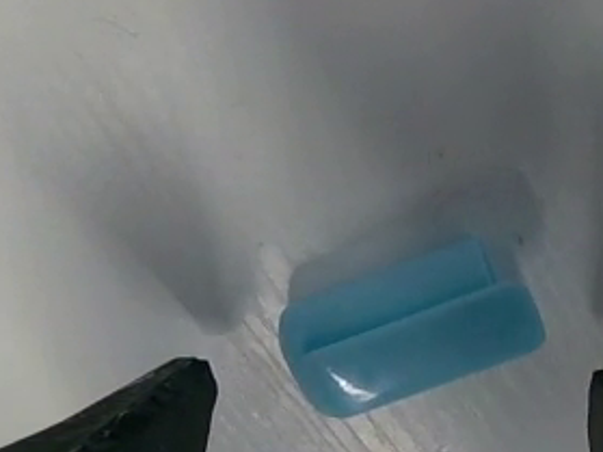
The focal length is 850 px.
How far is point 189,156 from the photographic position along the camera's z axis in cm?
14.9

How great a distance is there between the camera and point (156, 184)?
15.2 cm

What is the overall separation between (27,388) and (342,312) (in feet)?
0.22

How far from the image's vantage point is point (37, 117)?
15.0cm

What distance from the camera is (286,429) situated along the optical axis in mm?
170

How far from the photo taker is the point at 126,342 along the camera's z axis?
166 millimetres

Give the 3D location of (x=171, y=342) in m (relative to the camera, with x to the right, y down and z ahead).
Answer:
(-0.024, 0.022, 0.165)

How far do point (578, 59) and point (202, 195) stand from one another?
0.07 m

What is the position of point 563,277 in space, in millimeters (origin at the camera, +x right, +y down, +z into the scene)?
(48, 9, 151)

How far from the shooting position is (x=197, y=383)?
14.9cm

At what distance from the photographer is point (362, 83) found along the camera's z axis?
5.56 inches

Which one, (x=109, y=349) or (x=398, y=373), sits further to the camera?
(x=109, y=349)

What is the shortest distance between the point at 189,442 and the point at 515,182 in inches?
2.78

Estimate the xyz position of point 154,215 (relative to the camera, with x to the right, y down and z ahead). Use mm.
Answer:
(-25, -2, 154)

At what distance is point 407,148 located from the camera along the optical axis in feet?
0.47

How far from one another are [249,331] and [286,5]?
6.0cm

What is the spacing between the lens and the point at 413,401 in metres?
0.17

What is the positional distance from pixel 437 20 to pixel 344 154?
0.03 m

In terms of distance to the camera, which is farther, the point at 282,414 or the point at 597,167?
the point at 282,414

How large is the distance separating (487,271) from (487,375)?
3.0 centimetres
